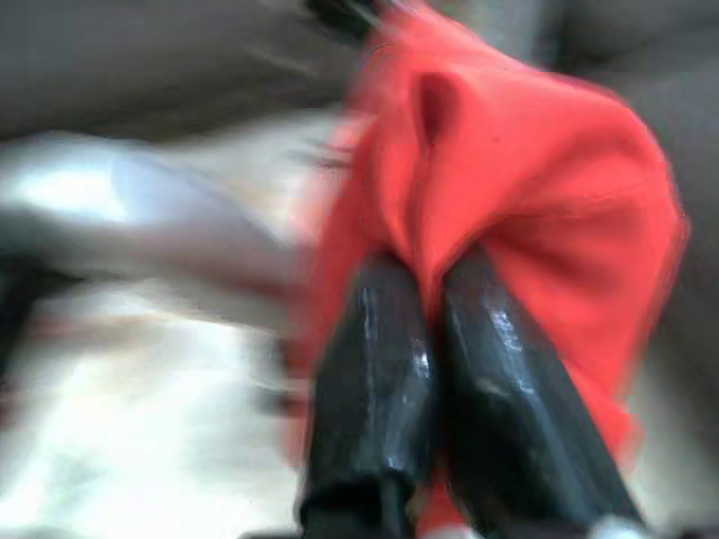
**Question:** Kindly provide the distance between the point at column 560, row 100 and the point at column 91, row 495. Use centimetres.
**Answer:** 94.6 centimeters

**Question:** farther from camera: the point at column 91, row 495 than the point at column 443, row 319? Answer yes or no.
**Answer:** Yes

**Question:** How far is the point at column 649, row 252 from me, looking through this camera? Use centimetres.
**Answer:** 9.2 centimeters

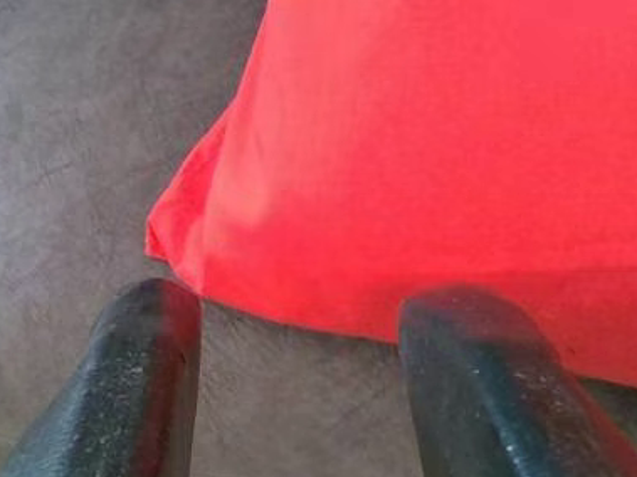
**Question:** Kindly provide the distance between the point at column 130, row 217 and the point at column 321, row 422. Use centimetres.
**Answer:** 10.2 centimeters

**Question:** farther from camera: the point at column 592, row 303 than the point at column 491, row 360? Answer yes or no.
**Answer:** Yes

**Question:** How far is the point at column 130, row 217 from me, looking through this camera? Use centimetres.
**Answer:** 25.2 centimeters

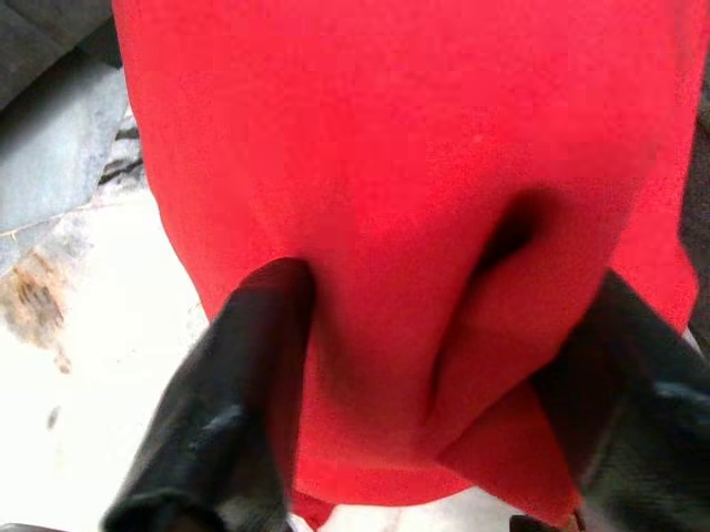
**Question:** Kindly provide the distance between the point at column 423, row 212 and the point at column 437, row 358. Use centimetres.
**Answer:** 2.7 centimeters

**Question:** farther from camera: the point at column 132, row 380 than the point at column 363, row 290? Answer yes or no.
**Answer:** Yes

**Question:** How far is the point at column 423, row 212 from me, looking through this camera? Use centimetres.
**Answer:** 6.2 centimeters

